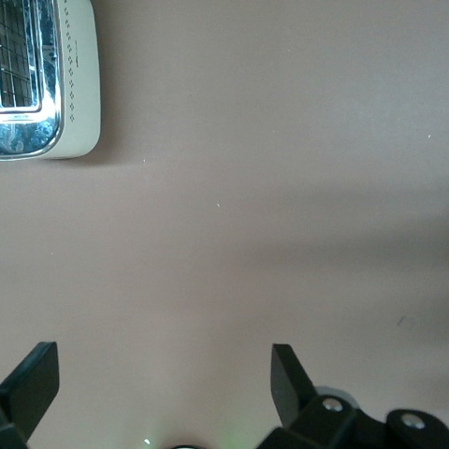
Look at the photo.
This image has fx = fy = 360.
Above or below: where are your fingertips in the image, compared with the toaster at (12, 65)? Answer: below
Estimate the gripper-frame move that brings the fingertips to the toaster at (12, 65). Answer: left 0.203 m; up 0.236 m; forward 0.295 m
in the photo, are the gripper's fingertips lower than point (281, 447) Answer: no
